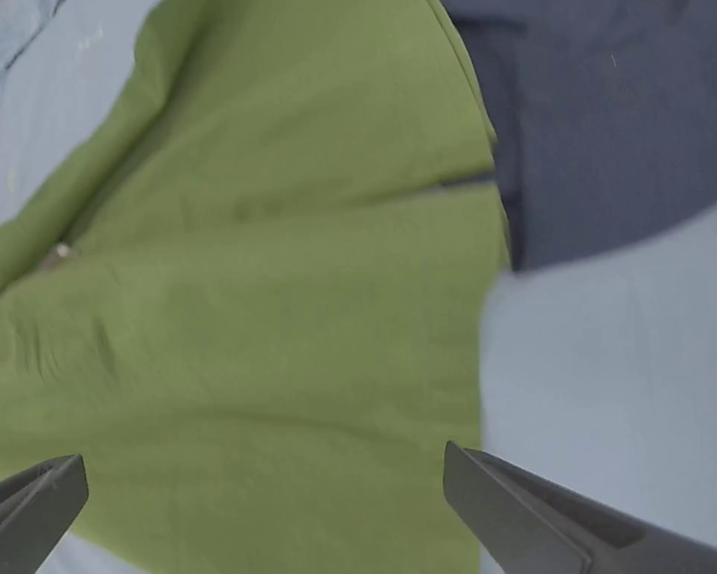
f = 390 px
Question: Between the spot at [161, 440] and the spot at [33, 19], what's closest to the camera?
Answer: The spot at [161, 440].

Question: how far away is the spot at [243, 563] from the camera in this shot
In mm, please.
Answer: 168 mm.

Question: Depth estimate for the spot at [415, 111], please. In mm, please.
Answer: 169 mm.

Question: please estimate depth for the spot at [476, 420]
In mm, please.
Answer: 157 mm.

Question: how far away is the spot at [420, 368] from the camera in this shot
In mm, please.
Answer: 164 mm.

